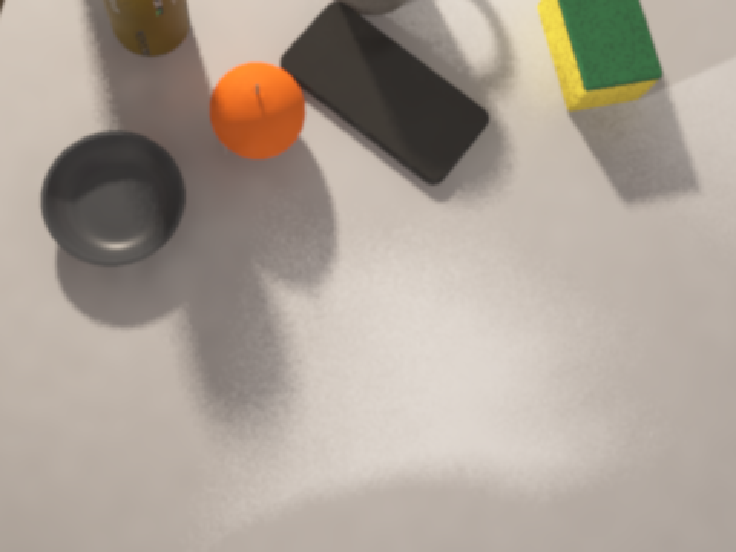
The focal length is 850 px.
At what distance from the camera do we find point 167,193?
0.554 metres

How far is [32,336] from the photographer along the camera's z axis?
0.533m

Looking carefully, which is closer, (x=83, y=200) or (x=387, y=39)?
(x=83, y=200)

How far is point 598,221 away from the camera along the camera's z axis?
59.4cm

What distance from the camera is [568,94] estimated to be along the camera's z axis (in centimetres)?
60.0

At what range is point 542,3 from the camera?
612 millimetres

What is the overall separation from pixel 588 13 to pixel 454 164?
137mm

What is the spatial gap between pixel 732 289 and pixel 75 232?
44.2 cm

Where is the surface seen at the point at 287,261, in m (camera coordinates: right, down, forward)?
(-0.053, -0.010, 0.562)

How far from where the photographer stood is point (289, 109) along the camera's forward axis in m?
0.531

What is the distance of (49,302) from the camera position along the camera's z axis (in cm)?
53.9

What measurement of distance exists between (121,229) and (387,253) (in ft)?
0.574

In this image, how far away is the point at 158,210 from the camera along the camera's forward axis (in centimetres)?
55.5

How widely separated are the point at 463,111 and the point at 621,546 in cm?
30.3

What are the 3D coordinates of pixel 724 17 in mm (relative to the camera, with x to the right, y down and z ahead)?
(265, -193, 640)
